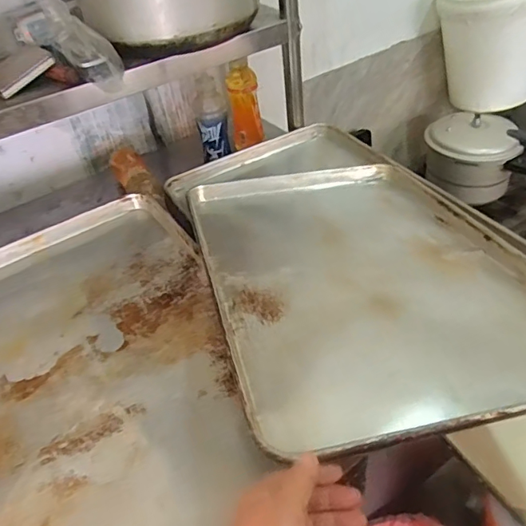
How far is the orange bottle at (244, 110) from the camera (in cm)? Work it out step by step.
Edges: (237, 60), (249, 147)
True size ≈ 19.8 cm
Size in pixels = √((249 - 237)² + (147 - 60)²) = 88 px
Focal length ≈ 500 px
Depth = focal length · true size / size in pixels = 500 · 19.8 / 88 = 112.5 cm
